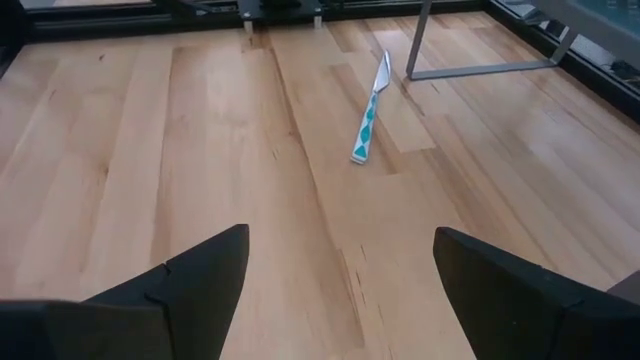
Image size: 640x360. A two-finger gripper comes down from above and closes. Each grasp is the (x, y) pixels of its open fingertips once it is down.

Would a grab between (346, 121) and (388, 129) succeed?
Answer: Yes

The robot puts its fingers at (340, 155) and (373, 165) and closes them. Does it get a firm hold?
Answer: No

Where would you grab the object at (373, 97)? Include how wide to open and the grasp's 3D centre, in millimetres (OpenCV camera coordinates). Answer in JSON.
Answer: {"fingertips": [[352, 122], [382, 128]], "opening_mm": 33, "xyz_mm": [53, -60, 348]}

